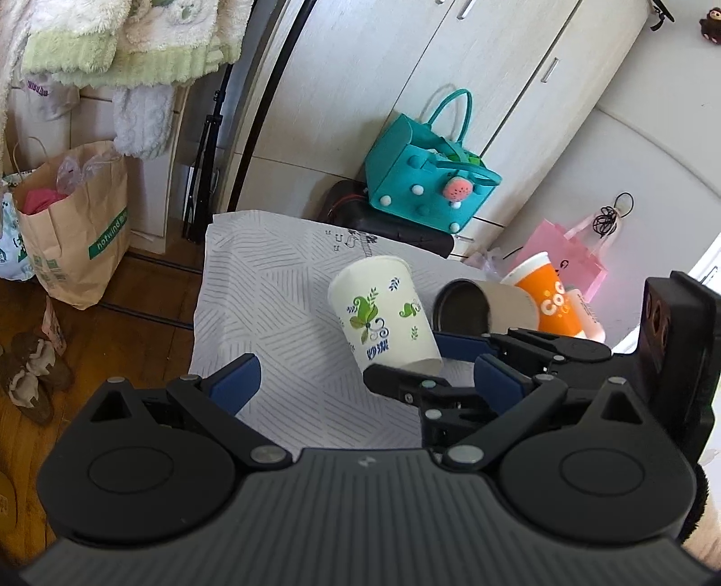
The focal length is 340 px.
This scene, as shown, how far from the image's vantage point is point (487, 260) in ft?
4.173

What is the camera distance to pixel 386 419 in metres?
0.237

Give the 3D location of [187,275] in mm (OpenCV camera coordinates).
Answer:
(-601, -8, 1036)

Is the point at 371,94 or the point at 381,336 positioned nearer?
the point at 381,336

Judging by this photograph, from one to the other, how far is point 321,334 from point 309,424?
79mm

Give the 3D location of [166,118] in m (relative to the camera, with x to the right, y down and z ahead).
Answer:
(-0.475, -0.385, 0.642)

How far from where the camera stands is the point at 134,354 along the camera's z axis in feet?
2.531

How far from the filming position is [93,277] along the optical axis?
24.61 inches

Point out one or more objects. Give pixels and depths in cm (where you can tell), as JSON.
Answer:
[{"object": "teal bag", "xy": [428, 189], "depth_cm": 77.7}, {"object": "paper bag", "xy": [72, 226]}, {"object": "striped tablecloth", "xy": [271, 307], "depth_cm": 26.1}, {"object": "orange cup", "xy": [548, 302], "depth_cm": 39.8}]

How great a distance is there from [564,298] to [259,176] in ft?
2.510

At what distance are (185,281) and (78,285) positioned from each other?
0.436m

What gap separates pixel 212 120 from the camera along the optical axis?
897mm

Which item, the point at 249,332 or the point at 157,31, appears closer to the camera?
the point at 249,332

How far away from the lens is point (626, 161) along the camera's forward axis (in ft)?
2.725

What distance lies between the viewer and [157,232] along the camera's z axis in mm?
981

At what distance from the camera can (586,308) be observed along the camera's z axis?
462mm

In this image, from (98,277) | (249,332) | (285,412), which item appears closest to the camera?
(285,412)
